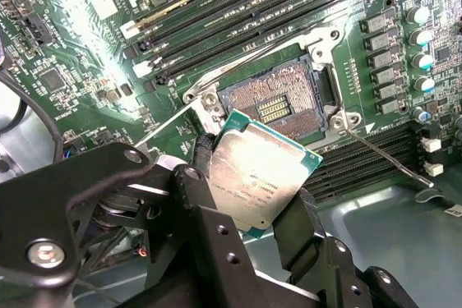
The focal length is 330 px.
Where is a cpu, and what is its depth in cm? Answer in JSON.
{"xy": [258, 181], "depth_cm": 14.5}
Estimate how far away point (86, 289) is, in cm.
29.4
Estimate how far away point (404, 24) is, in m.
0.186
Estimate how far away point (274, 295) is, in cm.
8.5
